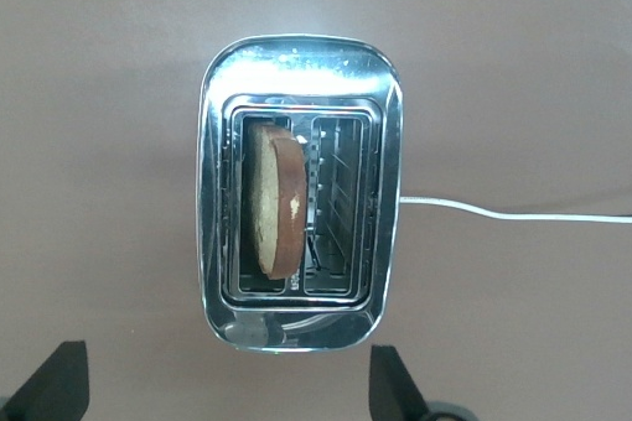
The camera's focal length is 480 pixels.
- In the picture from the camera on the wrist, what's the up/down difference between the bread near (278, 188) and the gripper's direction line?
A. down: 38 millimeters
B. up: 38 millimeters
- B
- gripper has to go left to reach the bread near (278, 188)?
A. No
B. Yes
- A
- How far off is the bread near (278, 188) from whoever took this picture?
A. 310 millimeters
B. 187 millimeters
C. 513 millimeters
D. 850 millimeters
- A
